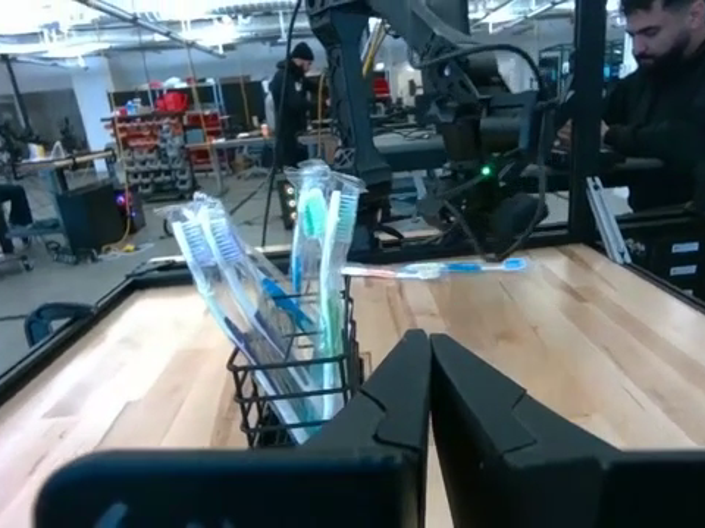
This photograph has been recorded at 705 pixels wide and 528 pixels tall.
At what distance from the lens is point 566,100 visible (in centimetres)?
69.8

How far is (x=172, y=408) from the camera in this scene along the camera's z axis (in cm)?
44.7

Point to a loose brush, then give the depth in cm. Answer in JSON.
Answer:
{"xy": [434, 267], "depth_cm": 71.5}

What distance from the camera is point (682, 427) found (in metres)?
0.346

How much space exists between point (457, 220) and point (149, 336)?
40.6cm

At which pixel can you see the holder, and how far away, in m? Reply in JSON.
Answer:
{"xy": [295, 395], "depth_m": 0.317}

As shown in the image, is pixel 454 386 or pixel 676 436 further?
pixel 676 436

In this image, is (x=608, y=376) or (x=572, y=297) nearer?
(x=608, y=376)

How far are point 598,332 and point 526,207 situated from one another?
0.530 feet

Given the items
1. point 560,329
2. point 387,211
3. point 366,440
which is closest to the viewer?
point 366,440

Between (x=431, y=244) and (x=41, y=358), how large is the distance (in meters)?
0.539

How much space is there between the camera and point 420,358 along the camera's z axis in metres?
0.088

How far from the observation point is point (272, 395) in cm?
32.3

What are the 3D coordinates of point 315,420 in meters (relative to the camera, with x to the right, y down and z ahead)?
(-0.025, 0.107, 0.328)

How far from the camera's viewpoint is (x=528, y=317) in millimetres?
538

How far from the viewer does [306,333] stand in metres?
0.336

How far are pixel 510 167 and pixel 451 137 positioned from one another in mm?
78

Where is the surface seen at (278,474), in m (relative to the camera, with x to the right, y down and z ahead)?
(-0.005, 0.016, 0.035)

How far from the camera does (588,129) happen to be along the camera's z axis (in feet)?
2.309
